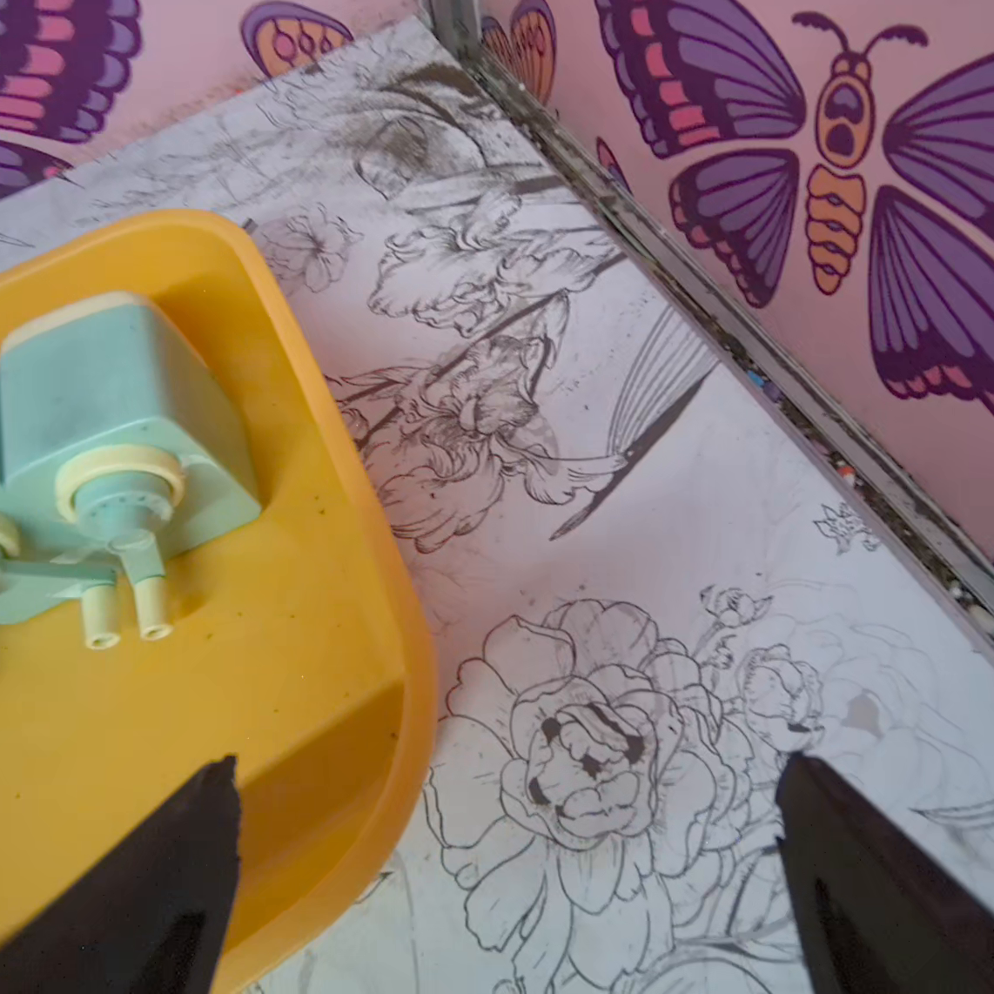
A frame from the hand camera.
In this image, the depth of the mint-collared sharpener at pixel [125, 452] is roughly 0.19 meters.
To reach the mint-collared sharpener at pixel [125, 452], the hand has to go left.
